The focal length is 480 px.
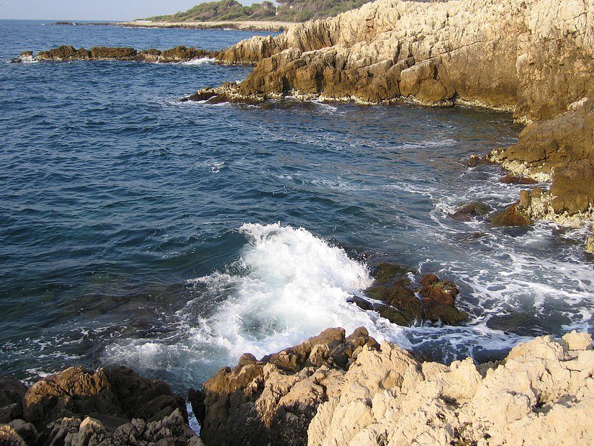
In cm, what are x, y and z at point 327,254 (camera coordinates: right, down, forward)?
(95, 96, 1452)

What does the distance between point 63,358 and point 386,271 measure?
832cm

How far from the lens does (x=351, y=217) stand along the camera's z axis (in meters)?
17.4

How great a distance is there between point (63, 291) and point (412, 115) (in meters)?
25.3

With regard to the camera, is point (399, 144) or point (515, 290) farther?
point (399, 144)

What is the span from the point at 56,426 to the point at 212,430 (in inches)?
88.8

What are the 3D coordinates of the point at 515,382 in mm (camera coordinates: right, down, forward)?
(2547, 1855, 5494)

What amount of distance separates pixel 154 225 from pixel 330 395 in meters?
12.0

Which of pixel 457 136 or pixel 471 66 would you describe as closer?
pixel 457 136

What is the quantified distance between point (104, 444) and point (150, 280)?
8.70 metres

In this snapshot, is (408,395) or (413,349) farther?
(413,349)

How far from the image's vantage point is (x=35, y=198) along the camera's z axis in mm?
19244

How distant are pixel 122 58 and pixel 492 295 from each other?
61.9 m

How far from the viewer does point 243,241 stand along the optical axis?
15910 millimetres

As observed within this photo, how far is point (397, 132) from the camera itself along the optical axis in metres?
28.5

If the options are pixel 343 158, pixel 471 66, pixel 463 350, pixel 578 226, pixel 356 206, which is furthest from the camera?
pixel 471 66

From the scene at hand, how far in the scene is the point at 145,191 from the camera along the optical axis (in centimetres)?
2039

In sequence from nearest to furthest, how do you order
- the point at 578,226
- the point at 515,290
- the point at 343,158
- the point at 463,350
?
the point at 463,350 → the point at 515,290 → the point at 578,226 → the point at 343,158

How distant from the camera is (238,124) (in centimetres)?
3194

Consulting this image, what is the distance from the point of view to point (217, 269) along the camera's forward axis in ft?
47.1

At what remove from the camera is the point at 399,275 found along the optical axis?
13.4 m

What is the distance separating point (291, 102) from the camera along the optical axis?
3704cm

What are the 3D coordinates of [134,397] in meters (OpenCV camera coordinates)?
(-2.64, 2.83, 8.00)
